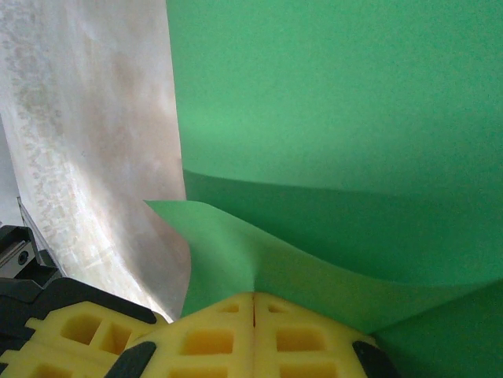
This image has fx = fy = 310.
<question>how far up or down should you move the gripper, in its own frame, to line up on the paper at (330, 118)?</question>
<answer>Up: 2.3 in</answer>
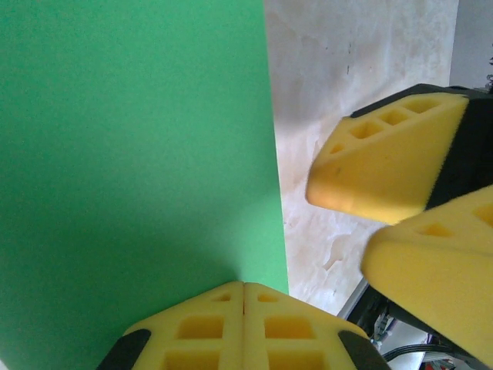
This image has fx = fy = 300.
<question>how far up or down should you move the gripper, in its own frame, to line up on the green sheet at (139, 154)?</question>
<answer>Up: 2.0 in</answer>
